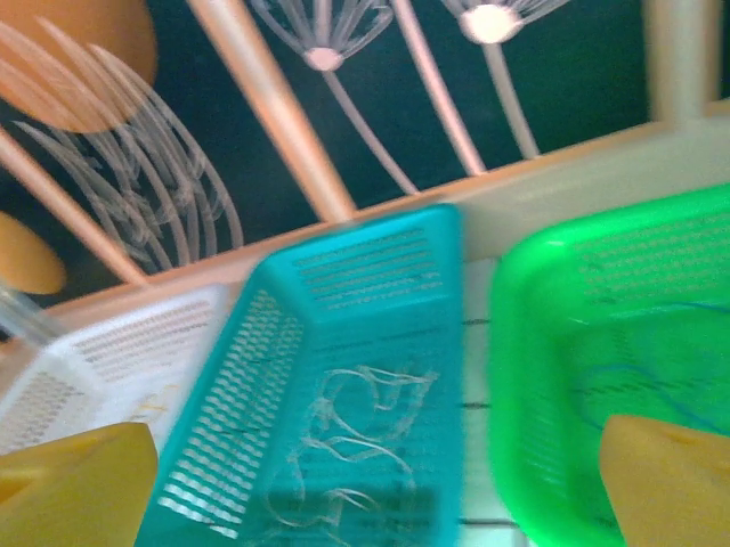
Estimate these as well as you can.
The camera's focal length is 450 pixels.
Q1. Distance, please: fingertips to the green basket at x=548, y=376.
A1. 301 millimetres

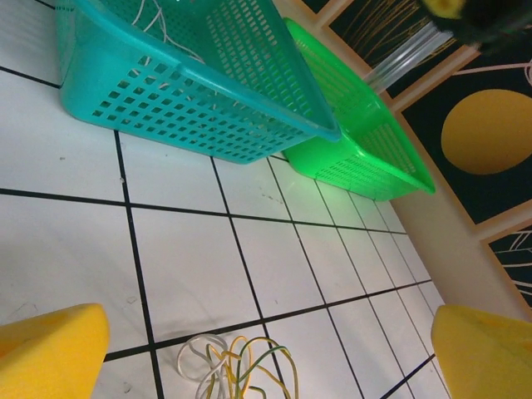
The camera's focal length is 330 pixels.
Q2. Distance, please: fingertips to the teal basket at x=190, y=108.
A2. 197 millimetres

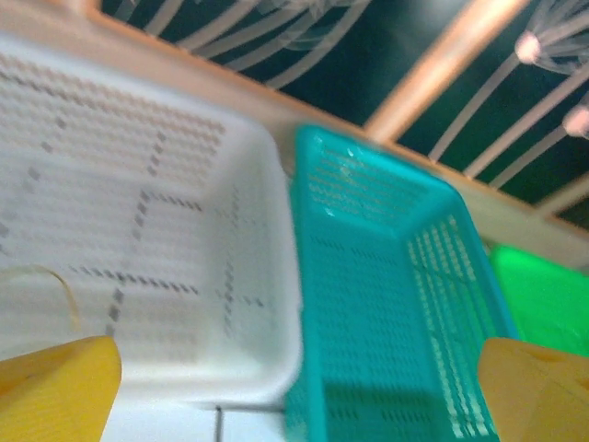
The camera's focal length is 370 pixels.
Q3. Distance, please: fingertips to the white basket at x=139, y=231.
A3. 302 millimetres

